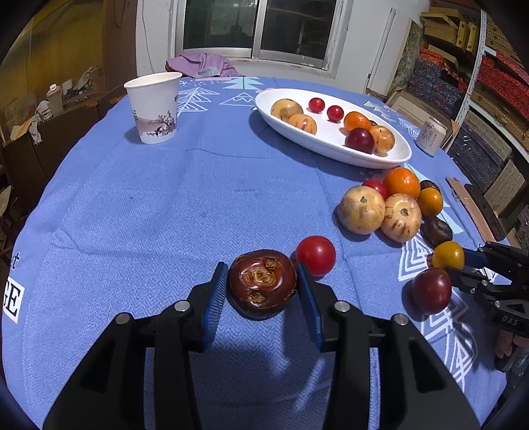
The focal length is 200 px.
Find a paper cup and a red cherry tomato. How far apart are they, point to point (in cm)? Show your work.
Paper cup: at (155, 109), depth ~ 18.7 cm
Red cherry tomato: at (316, 255), depth ~ 12.0 cm
Offset across the image ~ 21.3 cm
Depth offset = 18.7 - 12.0 = 6.7 cm
Distance = sqrt(offset across the image**2 + depth offset**2) = sqrt(21.3**2 + 6.7**2) = 22.3 cm
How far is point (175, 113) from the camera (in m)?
0.22
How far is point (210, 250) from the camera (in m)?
0.14
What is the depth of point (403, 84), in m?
1.10
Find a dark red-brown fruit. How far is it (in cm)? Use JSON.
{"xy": [263, 286], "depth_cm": 10.2}
